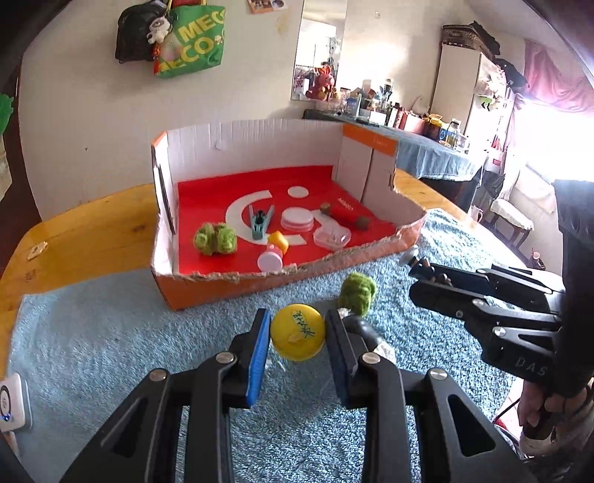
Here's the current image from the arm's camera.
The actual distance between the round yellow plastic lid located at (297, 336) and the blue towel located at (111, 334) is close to 16.0 cm.
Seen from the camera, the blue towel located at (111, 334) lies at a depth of 13.6 cm.
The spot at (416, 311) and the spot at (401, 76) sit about 182.2 cm from each other.
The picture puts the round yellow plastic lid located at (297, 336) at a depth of 10.9 cm.
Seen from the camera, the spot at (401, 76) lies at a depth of 115.5 cm.
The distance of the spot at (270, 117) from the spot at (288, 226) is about 116.9 cm.
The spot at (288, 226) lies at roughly 26.0 cm from the camera.
